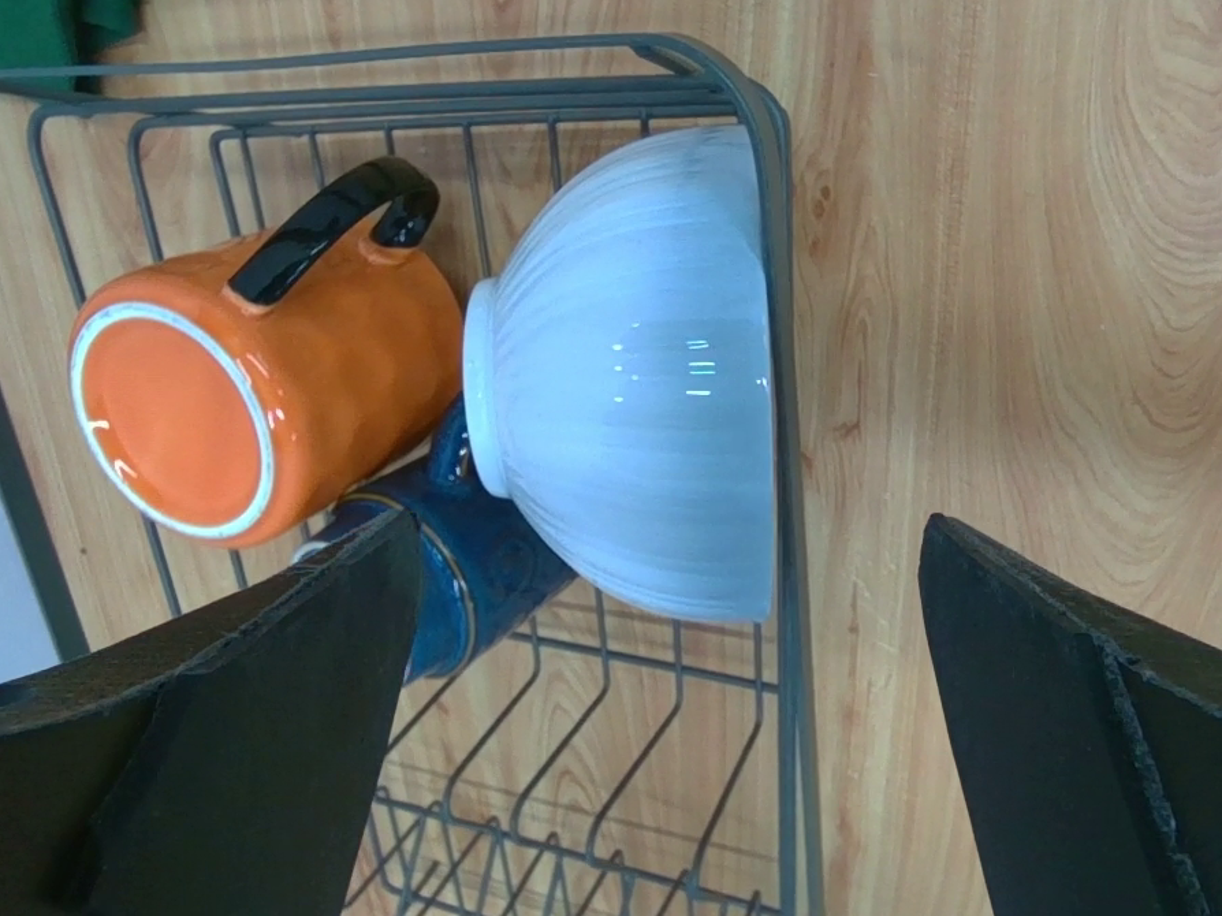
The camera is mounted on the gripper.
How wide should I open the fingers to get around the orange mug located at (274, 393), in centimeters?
That'd be about 8.0 cm.

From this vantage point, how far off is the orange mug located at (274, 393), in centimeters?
I'd estimate 23.2 cm.

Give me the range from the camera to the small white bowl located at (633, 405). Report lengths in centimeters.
17.7 cm or so.

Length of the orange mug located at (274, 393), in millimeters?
Around 116 mm long.

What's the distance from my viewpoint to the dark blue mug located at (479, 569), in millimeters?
The depth is 267 mm.

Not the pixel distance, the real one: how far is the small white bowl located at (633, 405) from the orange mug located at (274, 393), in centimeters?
I get 11.2 cm.

